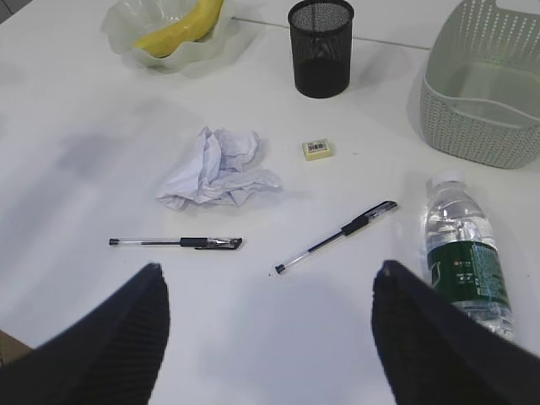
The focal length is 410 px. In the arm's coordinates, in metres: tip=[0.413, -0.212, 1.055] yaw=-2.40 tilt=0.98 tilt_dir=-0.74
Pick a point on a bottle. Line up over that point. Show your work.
Bottle: at (464, 263)
Going straight down, the gripper lands at: (305, 385)
Error right in the picture ≈ 0.141 m
Error up in the picture ≈ 0.084 m
Picture right, in the arm's axes = (cos(yaw), sin(yaw)) = (cos(-2.40), sin(-2.40)) = (-0.737, -0.675)
Picture up, in the arm's axes = (-sin(yaw), cos(yaw)) = (0.675, -0.737)
Move = error right * picture right + error up * picture up = 0.141 * (-0.737, -0.675) + 0.084 * (0.675, -0.737) = (-0.047, -0.157) m
New position = tip + move = (0.413, -0.212) + (-0.047, -0.157) = (0.366, -0.369) m
Distance to move = sqrt((-0.047)^2 + (-0.157)^2) = 0.164 m
Lined up before the move (within 0.02 m)? 0.164 >= 0.02, so no
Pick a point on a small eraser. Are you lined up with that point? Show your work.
Small eraser: at (315, 149)
Going straight down, the gripper lands at: (305, 385)
Error right in the picture ≈ 0.029 m
Error up in the picture ≈ 0.264 m
Picture right, in the arm's axes = (cos(yaw), sin(yaw)) = (cos(-2.40), sin(-2.40)) = (-0.737, -0.675)
Picture up, in the arm's axes = (-sin(yaw), cos(yaw)) = (0.675, -0.737)
Move = error right * picture right + error up * picture up = 0.029 * (-0.737, -0.675) + 0.264 * (0.675, -0.737) = (0.157, -0.214) m
New position = tip + move = (0.413, -0.212) + (0.157, -0.214) = (0.570, -0.426) m
Distance to move = sqrt(0.157^2 + (-0.214)^2) = 0.265 m
Lined up (within 0.02 m)? 0.265 >= 0.02, so no
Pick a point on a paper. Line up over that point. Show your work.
Paper: at (213, 177)
Going straight down, the gripper lands at: (305, 385)
Error right in the picture ≈ -0.087 m
Error up in the picture ≈ 0.204 m
Picture right, in the arm's axes = (cos(yaw), sin(yaw)) = (cos(-2.40), sin(-2.40)) = (-0.737, -0.675)
Picture up, in the arm's axes = (-sin(yaw), cos(yaw)) = (0.675, -0.737)
Move = error right * picture right + error up * picture up = -0.087 * (-0.737, -0.675) + 0.204 * (0.675, -0.737) = (0.202, -0.092) m
New position = tip + move = (0.413, -0.212) + (0.202, -0.092) = (0.615, -0.304) m
Distance to move = sqrt(0.202^2 + (-0.092)^2) = 0.222 m
Lined up before the move (within 0.02 m)? 0.222 >= 0.02, so no
